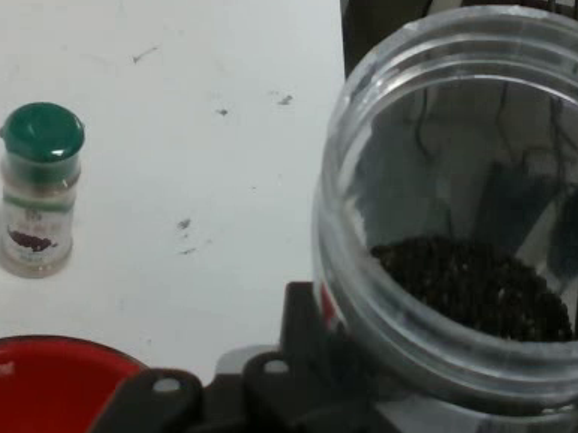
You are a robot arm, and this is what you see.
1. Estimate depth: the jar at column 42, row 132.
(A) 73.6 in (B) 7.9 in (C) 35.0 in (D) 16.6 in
D
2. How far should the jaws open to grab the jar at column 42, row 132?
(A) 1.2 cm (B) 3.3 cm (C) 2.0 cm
B
